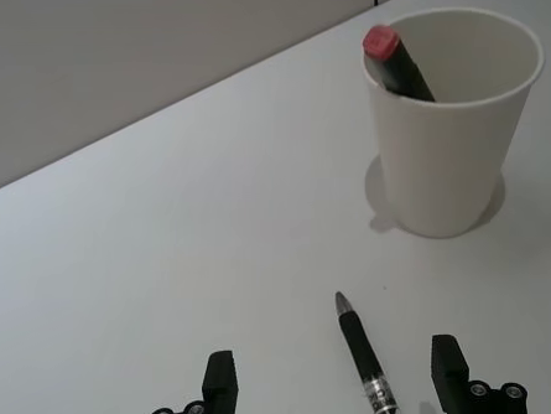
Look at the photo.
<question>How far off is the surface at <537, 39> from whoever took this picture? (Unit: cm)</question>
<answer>It's roughly 22.2 centimeters from the lens.</answer>
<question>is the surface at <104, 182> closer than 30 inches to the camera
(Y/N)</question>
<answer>Y</answer>
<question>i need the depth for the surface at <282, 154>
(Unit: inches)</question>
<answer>The camera is 14.6 inches from the surface at <282, 154>.</answer>
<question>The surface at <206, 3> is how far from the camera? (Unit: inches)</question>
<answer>About 15.4 inches from the camera.</answer>
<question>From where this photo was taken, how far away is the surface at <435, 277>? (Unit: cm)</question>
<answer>I'd say 28.1 centimeters.</answer>
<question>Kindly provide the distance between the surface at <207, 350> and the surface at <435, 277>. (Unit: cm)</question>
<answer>I get 13.6 centimeters.</answer>
